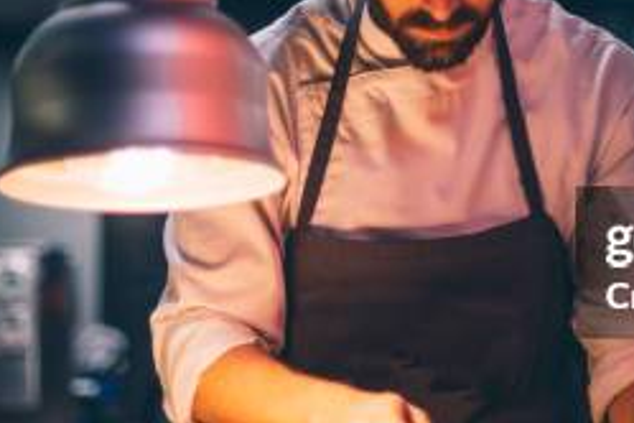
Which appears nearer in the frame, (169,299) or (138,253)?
(169,299)

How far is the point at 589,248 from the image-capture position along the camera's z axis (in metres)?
2.12

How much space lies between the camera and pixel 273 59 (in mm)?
2163

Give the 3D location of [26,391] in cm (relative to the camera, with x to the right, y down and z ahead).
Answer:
(-103, 64, 739)

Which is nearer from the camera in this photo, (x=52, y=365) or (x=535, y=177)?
(x=535, y=177)

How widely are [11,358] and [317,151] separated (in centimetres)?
545

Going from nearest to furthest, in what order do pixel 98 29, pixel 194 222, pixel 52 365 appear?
1. pixel 98 29
2. pixel 194 222
3. pixel 52 365

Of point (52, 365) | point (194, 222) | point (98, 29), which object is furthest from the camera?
point (52, 365)

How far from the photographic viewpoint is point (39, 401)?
7.37 metres

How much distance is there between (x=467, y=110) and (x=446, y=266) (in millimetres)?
195

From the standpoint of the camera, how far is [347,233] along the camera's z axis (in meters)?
2.10

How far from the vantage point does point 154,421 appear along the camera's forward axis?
7.74 meters

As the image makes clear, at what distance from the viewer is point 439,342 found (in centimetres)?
205

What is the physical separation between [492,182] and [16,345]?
5.43m

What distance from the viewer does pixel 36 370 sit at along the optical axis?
293 inches

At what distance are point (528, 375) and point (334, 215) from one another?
258mm

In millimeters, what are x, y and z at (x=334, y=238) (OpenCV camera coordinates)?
(18, 27, 2082)

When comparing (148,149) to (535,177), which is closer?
(148,149)

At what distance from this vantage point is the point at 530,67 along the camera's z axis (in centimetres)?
219

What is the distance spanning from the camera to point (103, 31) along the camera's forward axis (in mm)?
1588

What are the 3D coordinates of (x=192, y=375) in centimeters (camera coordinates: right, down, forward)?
(-12, 15, 193)

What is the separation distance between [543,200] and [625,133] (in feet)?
0.38

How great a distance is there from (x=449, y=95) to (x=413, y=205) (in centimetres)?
13
